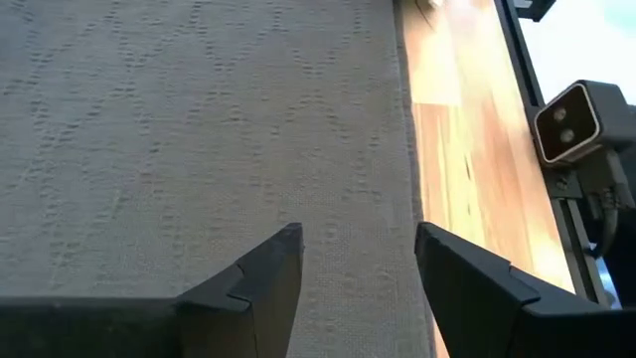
The camera is separated from pixel 149,251 by 0.193 m.
Looking at pixel 467,71 and pixel 330,139, what sits nearer the lens is pixel 330,139.
The distance from pixel 187,168 to pixel 330,139 is 0.101 m.
The depth at pixel 187,168 is 0.217 m.
The segment joining pixel 149,251 and pixel 467,71 has a length of 0.278 m.
As the crow flies, pixel 531,170 to pixel 580,197 is 0.036 m.
From the viewpoint of this photo, pixel 531,170 is 0.235 m away.
From the viewpoint of this photo, pixel 262,147 is 0.228 m away.
